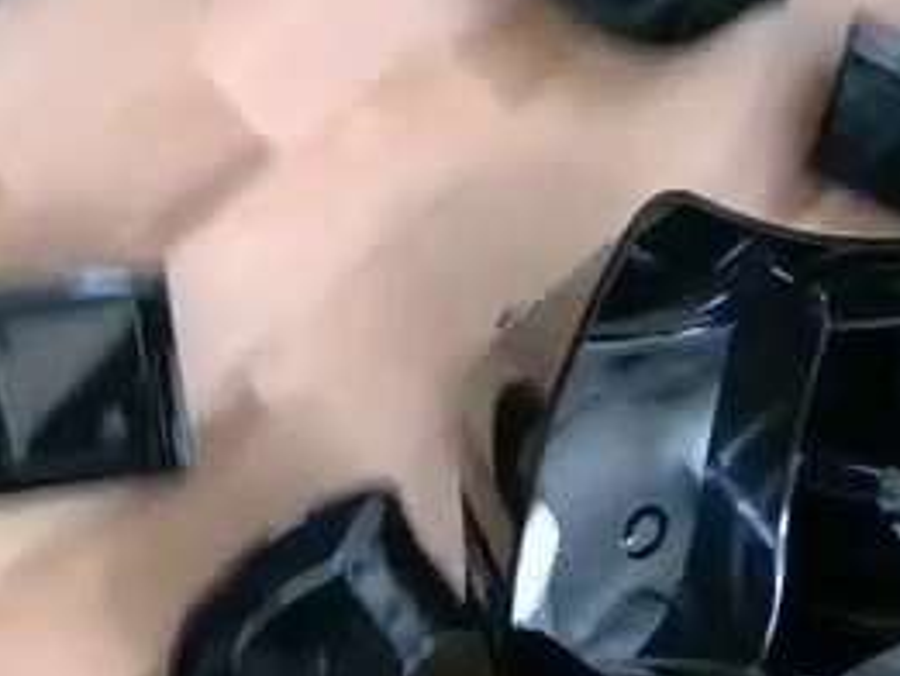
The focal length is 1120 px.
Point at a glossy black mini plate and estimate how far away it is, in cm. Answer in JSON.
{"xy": [60, 346], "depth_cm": 32.5}
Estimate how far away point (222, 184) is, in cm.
35.0
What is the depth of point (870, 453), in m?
0.129
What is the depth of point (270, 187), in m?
0.354
